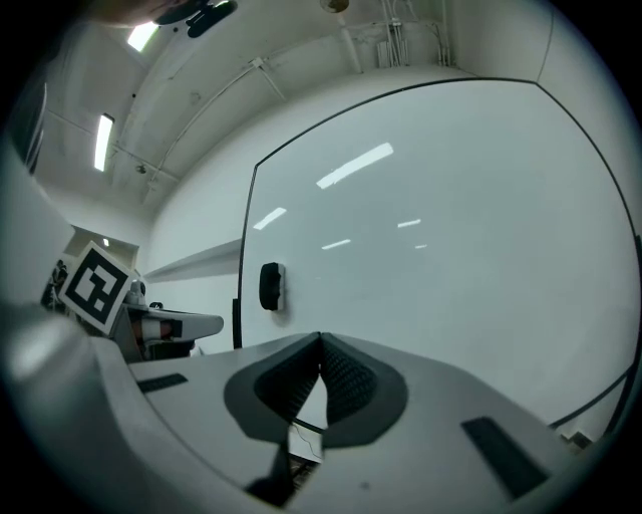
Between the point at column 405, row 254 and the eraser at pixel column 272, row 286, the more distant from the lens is the eraser at pixel column 272, row 286.
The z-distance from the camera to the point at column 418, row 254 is 22 centimetres.
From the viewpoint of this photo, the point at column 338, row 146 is 36 centimetres away.
